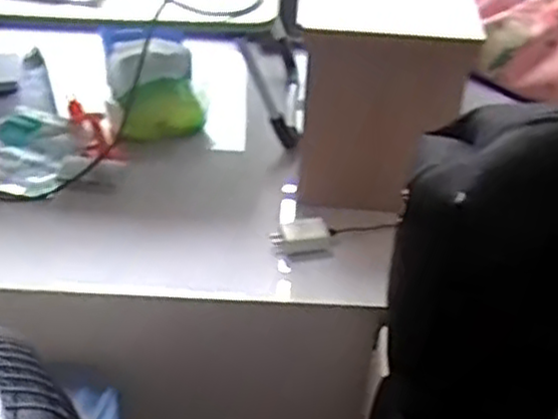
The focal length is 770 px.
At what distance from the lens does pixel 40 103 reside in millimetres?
1246

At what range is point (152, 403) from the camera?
102.3 cm

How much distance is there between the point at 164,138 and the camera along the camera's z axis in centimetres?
117.5

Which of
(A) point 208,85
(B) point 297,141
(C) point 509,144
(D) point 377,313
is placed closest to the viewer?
(C) point 509,144

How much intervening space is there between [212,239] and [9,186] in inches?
11.33

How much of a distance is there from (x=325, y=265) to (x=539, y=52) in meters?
0.501

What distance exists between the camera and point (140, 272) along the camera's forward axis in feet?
3.705

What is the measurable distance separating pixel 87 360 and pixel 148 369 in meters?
0.078

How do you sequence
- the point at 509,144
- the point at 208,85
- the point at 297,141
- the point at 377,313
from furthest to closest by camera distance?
the point at 208,85, the point at 297,141, the point at 377,313, the point at 509,144

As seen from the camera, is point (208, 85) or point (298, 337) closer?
point (298, 337)

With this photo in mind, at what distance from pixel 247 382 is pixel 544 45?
67.2 cm

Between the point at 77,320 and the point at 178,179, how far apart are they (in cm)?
24.2

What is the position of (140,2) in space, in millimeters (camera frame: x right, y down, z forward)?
(-173, -258, 973)

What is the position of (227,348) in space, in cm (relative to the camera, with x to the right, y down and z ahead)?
(-6.6, 17.8, 97.8)

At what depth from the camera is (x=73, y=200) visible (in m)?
1.074

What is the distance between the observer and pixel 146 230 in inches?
43.40

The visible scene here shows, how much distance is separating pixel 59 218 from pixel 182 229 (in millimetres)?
170

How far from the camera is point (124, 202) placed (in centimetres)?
108.8

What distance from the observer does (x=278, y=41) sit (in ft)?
4.271

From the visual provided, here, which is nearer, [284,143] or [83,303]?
[83,303]

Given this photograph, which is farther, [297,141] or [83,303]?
[297,141]

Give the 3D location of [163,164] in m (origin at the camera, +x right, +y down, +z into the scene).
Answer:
(-0.161, -0.063, 1.074)

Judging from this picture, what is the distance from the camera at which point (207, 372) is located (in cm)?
100.0
